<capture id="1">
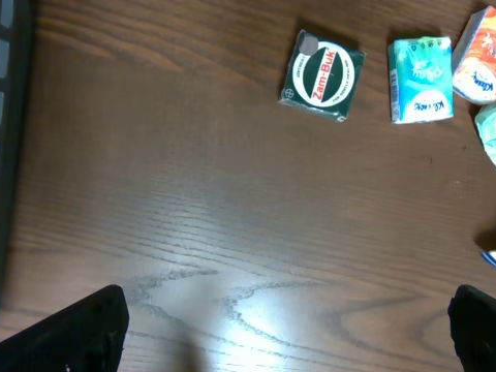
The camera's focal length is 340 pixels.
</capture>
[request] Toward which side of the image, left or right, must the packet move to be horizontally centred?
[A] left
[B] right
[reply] A
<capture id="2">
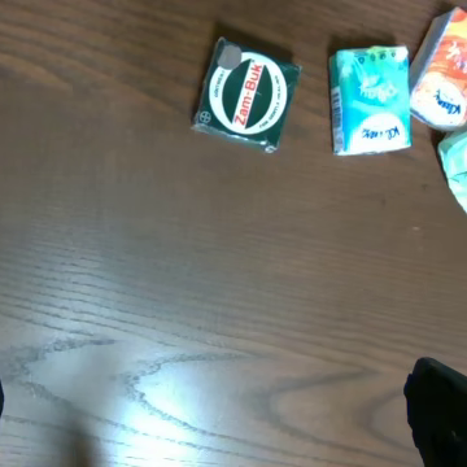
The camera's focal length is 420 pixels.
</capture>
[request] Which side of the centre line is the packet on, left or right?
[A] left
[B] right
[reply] B
